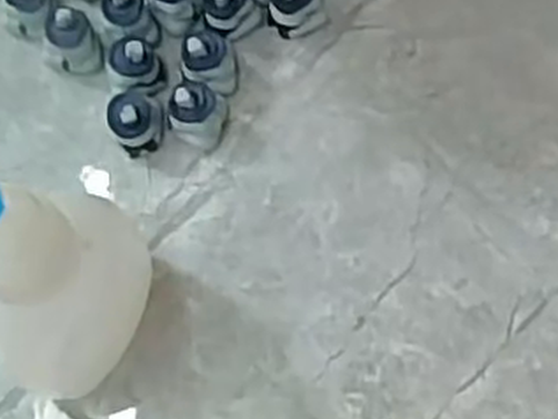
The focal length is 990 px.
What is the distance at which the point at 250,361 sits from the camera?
0.194 metres

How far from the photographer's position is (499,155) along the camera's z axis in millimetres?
206

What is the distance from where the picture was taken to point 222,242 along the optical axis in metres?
0.202

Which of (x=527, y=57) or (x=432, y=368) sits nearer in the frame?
(x=432, y=368)

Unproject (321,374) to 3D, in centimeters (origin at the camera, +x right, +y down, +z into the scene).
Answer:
(0.8, 3.2, 19.3)

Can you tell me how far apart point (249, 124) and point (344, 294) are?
42 millimetres

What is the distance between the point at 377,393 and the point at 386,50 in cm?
7.4

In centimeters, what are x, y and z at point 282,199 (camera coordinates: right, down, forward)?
(0.1, -0.2, 20.5)

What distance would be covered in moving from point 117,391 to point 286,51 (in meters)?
0.080

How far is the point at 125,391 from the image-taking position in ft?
0.635

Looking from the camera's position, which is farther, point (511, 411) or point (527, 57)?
point (527, 57)

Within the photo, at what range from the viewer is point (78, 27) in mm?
206

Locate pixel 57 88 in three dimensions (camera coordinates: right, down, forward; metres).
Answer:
(-0.048, -0.026, 0.214)

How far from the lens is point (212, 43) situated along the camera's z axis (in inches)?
8.00

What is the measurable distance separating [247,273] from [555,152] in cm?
6.8

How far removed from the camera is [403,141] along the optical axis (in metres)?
0.208

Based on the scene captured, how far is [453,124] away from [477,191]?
0.60 inches

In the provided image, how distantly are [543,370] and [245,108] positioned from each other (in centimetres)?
8.1

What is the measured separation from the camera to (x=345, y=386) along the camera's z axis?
0.630ft

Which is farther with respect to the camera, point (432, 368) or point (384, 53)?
point (384, 53)

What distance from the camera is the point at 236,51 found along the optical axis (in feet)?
0.706
